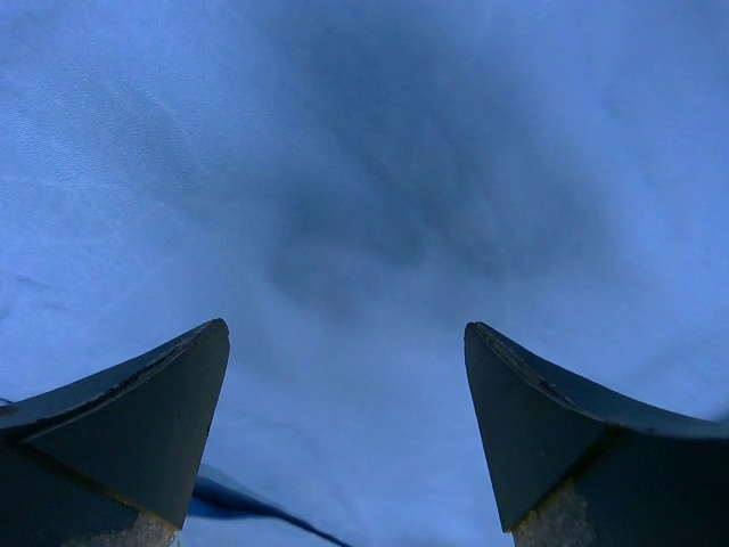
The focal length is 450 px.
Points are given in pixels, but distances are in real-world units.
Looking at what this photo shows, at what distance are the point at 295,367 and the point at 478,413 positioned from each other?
0.10m

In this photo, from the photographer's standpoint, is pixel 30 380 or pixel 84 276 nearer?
pixel 84 276

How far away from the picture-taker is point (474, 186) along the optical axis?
15.6cm

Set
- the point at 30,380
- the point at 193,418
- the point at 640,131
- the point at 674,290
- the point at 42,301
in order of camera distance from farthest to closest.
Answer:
the point at 30,380
the point at 42,301
the point at 674,290
the point at 640,131
the point at 193,418

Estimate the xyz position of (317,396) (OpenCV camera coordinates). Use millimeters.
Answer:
(-22, 59, 216)

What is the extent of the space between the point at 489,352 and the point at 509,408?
2.0 cm

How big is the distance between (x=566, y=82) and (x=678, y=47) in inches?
1.22

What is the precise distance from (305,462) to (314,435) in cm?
2.3

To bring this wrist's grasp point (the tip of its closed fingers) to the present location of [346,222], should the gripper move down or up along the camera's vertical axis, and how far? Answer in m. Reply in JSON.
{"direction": "up", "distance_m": 0.037}

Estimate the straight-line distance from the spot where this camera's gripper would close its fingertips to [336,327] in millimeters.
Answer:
45

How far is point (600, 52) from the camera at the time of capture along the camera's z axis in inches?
5.14

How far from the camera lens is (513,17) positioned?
127mm

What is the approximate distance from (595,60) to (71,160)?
0.18 metres

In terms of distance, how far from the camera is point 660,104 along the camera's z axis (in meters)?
0.14

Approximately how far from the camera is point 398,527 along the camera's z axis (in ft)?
0.89

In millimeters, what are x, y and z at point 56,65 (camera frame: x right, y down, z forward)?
(-99, -68, 143)

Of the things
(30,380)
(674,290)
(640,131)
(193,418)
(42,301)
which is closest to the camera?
(193,418)

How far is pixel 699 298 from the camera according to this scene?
17.4 cm

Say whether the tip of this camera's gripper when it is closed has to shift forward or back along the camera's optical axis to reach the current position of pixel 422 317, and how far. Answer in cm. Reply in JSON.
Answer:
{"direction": "forward", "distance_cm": 3.8}

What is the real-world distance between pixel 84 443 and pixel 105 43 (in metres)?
0.12

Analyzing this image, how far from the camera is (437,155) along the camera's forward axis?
151 mm

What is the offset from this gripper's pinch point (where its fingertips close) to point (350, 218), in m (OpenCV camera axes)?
(0.000, -0.038, 0.016)

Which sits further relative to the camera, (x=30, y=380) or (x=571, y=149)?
(x=30, y=380)

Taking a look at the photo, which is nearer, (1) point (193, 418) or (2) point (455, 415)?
(1) point (193, 418)

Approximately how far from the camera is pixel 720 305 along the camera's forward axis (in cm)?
17.5

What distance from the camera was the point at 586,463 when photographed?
0.07 meters

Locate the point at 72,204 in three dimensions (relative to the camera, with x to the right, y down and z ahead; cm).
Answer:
(-11.1, -2.7, 16.9)
